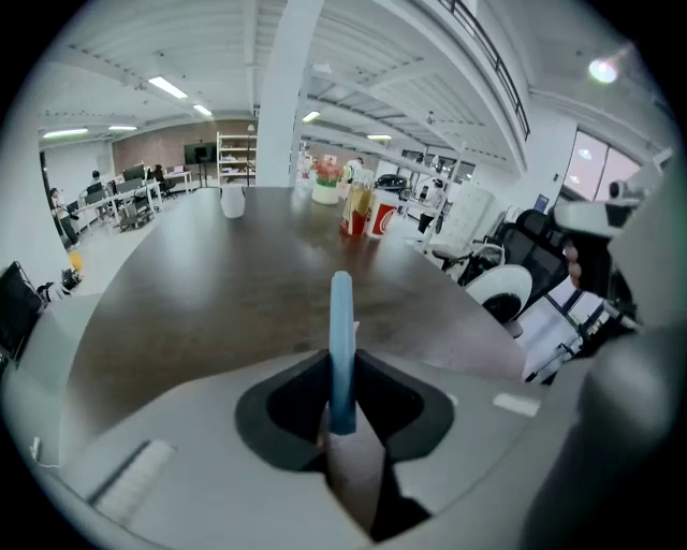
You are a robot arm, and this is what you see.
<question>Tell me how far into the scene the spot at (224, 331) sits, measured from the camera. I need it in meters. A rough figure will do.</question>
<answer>Roughly 0.18 meters from the viewpoint.</answer>
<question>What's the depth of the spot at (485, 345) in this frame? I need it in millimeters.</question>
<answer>Approximately 246 millimeters.</answer>
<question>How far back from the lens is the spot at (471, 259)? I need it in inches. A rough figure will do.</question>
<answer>29 inches.</answer>
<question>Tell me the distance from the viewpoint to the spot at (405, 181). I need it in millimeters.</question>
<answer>Its depth is about 1495 millimeters.</answer>
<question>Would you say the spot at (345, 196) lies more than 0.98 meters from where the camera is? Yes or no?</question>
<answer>Yes</answer>
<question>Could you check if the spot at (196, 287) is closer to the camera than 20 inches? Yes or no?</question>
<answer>Yes</answer>
